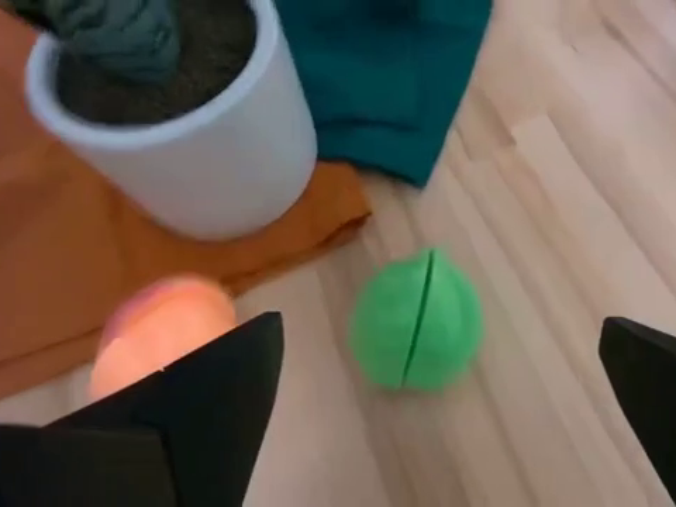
### Would the orange cloth @ (33, 268) be right of centre in a horizontally flipped copy of this image?
yes

### If I flick the orange cloth @ (33, 268) sideways toward whichever left-or-right border of the image is closest, does it go left or right?
left

### From the camera's view, to catch the orange-pink toy fruit @ (159, 331) before it topples sideways into the green ball-shaped toy fruit @ (416, 320), put the support on its left or right side?
right

### When the white round plant pot @ (179, 141) is dragged toward the photo's centre, which side of it trails, left or right?
left

